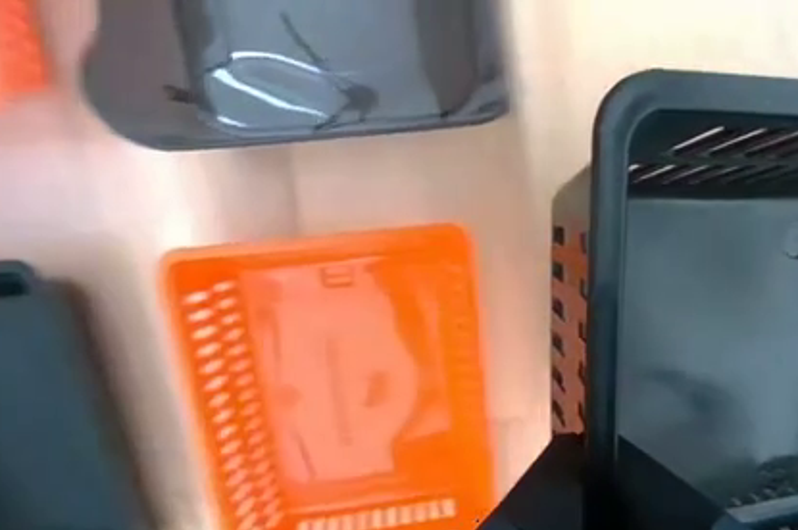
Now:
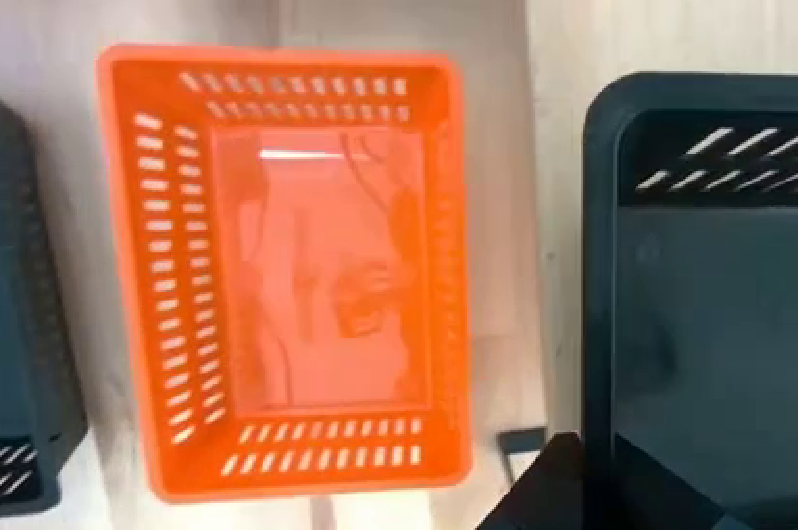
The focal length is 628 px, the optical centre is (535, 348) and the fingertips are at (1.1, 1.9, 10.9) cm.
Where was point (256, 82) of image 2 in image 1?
[290, 254]
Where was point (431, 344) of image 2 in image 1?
[457, 437]
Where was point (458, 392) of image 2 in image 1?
[483, 475]
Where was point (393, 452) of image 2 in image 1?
out of view
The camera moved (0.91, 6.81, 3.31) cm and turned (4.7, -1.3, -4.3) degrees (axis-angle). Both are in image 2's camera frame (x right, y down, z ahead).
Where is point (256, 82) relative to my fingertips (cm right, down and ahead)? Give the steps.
Match in image 1: (290, 254)
Lens distortion: small
Corrected for the turn = (290, 254) rotated by (-4.7, 1.3, 4.3) degrees = (314, 289)
Shift in y = 289 - 82 = 207 px
Pixels from centre = 289 - 348 = -59 px
Depth = (focal length * move down - pixels from centre * move ahead) / shift = (628 * 6.81 - (-59) * 3.31) / 207 = (4276.68 - (-195.29)) / 207 = 4471.97 / 207 = 21.6 cm
Right of the camera ≈ -9.7 cm
Down from the camera ≈ -9.3 cm
Offset = (right, down, depth) - fingertips = (-9.7, -9.3, 21.6) - (1.1, 1.9, 10.9) = (-10.8, -11.2, 10.7) cm
Would the fingertips close on that exact spot? no
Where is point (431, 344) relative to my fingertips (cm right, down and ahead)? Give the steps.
Match in image 1: (457, 437)
Lens distortion: small
Corrected for the turn = (457, 437) rotated by (-4.7, 1.3, 4.3) degrees = (462, 484)
Shift in y = 484 - 344 = 140 px
Pixels from centre = 484 - 348 = 136 px
Depth = (focal length * move down - pixels from centre * move ahead) / shift = (628 * 6.81 - 136 * 3.31) / 140 = (4276.68 - 450.16) / 140 = 3826.52 / 140 = 27.3 cm
Right of the camera = (x - centre x) * depth / focal length = (431 - 535) * 27.3 / 628 = -4.5 cm
Down from the camera = (y - centre y) * depth / focal length = (344 - 348) * 27.3 / 628 = -0.2 cm
Offset = (right, down, depth) - fingertips = (-4.5, -0.2, 27.3) - (1.1, 1.9, 10.9) = (-5.6, -2.1, 16.4) cm
Would the fingertips close on that exact spot? no
